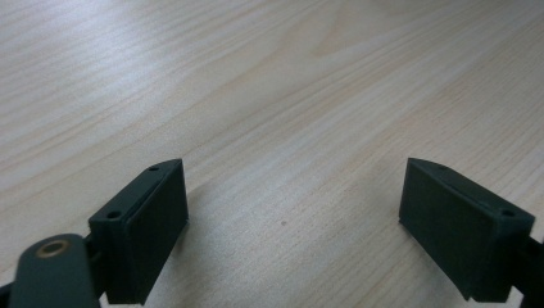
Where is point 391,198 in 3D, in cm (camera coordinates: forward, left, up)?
(10.8, -4.7, -1.7)

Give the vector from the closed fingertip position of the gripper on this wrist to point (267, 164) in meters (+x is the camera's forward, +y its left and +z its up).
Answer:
(0.001, 0.011, 0.003)

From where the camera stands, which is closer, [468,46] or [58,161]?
[58,161]

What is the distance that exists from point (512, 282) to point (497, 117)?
0.09 meters

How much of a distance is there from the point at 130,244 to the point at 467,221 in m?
0.08

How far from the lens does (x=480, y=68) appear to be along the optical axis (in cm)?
14.2

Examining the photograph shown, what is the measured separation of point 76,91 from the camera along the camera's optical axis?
0.434 ft

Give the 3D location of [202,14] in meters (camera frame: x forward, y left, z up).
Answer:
(0.161, 0.041, 0.081)

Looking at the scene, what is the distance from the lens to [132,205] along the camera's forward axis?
64 millimetres

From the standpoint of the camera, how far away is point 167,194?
0.08 metres

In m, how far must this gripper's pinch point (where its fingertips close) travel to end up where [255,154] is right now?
0.02

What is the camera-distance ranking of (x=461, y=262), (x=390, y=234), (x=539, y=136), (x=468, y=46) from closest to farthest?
(x=461, y=262) → (x=390, y=234) → (x=539, y=136) → (x=468, y=46)

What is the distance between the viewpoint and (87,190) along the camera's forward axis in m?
0.11

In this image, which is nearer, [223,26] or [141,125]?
[141,125]

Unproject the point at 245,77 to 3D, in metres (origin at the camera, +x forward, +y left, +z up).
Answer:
(0.138, 0.013, 0.038)

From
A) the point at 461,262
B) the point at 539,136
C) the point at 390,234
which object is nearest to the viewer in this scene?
the point at 461,262

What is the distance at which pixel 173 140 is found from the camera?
120 millimetres

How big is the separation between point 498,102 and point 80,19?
0.23m

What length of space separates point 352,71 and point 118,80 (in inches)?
4.57

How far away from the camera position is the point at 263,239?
0.10m

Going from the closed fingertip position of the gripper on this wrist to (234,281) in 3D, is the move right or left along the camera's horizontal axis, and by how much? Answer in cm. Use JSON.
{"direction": "left", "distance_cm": 2.2}

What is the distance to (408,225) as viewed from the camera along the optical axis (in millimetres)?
98

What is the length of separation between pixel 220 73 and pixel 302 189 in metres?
0.07

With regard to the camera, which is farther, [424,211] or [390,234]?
[390,234]

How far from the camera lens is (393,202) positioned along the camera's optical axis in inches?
4.21

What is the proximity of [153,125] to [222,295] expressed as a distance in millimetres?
77

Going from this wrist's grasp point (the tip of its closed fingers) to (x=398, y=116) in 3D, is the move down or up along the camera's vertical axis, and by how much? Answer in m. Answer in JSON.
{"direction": "up", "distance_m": 0.025}
